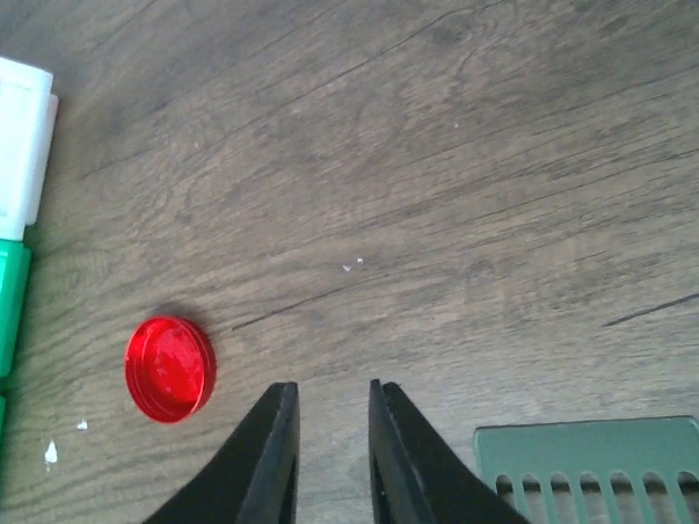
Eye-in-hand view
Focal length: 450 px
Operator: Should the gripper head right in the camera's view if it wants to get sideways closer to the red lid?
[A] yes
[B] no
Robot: B
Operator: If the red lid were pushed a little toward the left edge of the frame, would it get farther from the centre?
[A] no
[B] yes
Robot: B
